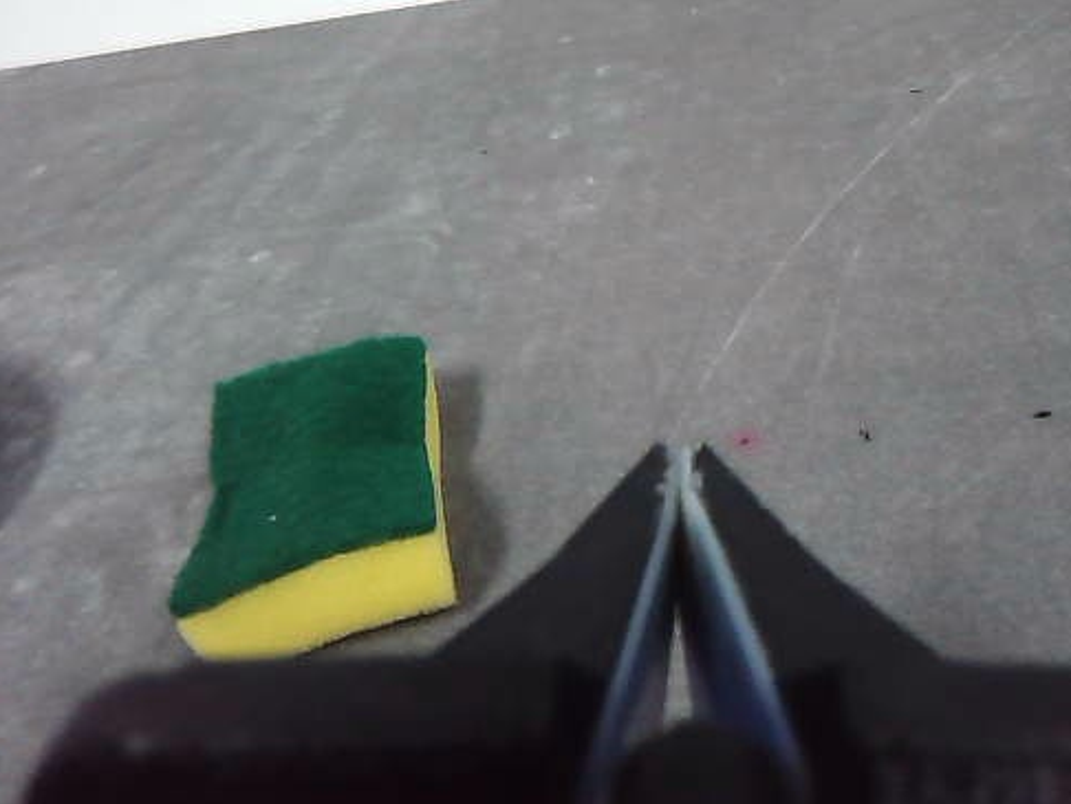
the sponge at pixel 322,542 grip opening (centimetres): 6.7
